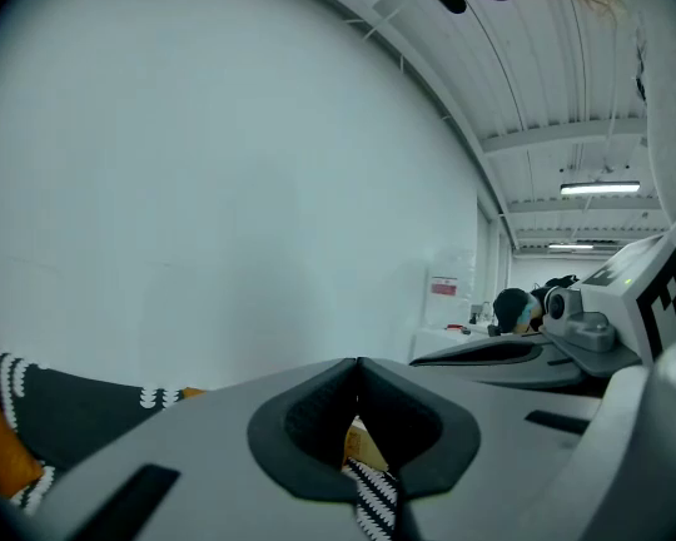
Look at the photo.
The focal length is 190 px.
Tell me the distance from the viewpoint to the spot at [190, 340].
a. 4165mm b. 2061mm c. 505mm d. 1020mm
c
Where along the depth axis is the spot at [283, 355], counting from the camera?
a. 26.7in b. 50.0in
a
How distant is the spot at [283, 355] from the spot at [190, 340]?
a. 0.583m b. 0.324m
b
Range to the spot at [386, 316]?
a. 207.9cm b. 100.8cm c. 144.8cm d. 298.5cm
b
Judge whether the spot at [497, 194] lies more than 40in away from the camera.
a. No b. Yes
b
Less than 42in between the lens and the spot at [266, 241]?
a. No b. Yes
b
